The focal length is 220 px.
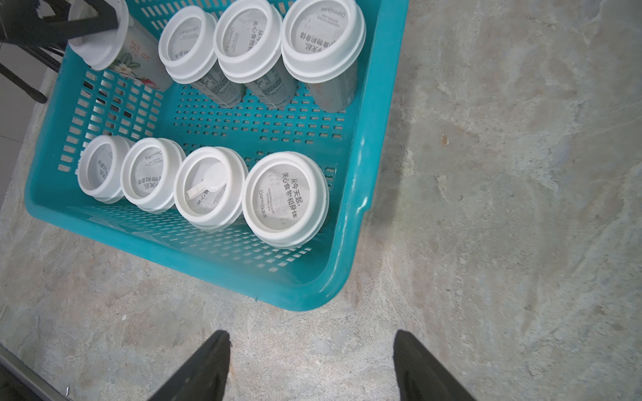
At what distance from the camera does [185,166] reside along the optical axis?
0.682 feet

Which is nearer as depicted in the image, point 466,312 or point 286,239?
point 286,239

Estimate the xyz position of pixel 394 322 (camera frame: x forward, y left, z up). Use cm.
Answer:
(20.9, -7.7, -9.7)

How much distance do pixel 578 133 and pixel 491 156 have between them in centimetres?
6.3

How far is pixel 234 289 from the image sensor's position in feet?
0.479

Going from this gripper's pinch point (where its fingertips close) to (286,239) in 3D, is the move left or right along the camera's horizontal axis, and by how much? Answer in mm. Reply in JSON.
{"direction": "left", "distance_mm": 20}

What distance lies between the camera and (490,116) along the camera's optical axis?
0.687 ft

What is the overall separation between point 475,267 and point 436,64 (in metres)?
0.191

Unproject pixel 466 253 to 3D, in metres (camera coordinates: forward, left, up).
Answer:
(0.199, -0.137, -0.035)

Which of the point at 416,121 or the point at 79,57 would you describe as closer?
the point at 416,121

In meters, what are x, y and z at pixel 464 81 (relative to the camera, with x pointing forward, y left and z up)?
(0.221, -0.151, 0.119)

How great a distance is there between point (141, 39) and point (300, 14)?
7.49 inches

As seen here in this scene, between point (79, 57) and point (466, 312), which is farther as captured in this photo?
point (79, 57)

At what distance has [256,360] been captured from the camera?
0.246 metres

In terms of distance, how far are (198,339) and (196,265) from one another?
16.8 centimetres

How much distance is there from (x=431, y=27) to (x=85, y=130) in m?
0.412

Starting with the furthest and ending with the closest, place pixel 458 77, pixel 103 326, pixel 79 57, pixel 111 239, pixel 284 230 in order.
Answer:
pixel 103 326, pixel 79 57, pixel 458 77, pixel 111 239, pixel 284 230

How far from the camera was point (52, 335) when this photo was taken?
358 millimetres

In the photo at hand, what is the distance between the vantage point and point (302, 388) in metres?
0.226

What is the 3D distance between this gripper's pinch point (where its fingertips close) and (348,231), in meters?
0.056

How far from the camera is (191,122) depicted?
32.4 centimetres

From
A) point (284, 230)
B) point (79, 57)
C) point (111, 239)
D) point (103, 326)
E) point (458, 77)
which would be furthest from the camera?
point (103, 326)

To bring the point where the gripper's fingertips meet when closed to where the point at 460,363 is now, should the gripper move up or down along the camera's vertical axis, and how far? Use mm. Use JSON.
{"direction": "down", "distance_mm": 69}

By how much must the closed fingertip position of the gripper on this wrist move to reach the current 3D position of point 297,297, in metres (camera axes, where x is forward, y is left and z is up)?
(0.036, 0.009, 0.003)

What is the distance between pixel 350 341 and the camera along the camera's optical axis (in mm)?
219

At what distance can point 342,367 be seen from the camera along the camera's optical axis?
8.57 inches

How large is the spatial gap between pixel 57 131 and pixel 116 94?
7.6cm
